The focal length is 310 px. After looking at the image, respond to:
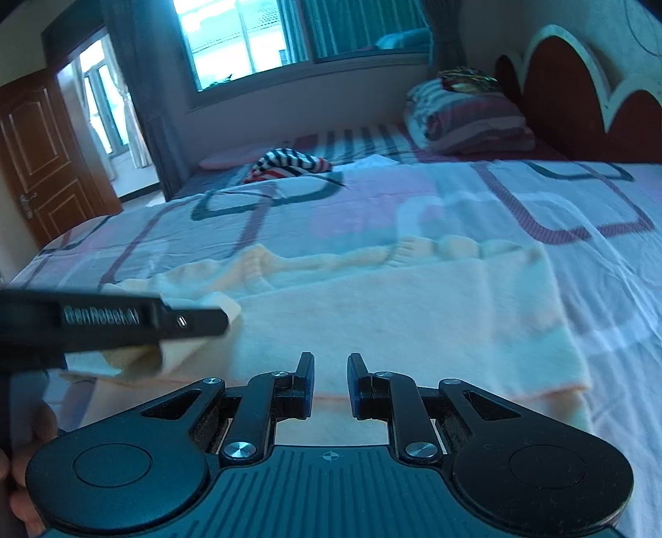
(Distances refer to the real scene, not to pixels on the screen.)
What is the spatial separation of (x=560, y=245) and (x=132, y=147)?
4234 mm

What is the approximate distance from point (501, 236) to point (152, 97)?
83.27 inches

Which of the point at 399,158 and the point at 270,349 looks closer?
the point at 270,349

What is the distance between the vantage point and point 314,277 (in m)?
0.277

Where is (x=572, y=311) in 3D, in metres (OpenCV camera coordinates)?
(0.195, 0.021, 0.195)

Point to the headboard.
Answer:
(579,87)

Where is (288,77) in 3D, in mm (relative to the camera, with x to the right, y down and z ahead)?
(-257, -1250, 1534)

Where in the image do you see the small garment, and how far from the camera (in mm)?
(393,315), 220 mm

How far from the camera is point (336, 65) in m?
1.490

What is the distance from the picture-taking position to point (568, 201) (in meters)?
0.304

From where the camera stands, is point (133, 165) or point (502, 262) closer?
point (502, 262)

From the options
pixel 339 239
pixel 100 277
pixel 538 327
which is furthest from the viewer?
pixel 100 277

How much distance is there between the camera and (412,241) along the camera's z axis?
27.9 cm

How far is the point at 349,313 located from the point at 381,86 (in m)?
1.791

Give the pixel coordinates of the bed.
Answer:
(600, 265)

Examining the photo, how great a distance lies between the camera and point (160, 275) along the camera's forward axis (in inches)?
12.78

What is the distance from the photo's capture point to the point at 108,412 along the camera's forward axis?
0.184 meters

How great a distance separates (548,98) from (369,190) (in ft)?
4.259

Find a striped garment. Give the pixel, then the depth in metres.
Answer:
(290,164), 0.883 metres

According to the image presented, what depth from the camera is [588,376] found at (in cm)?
14.6

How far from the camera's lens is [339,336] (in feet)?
0.709
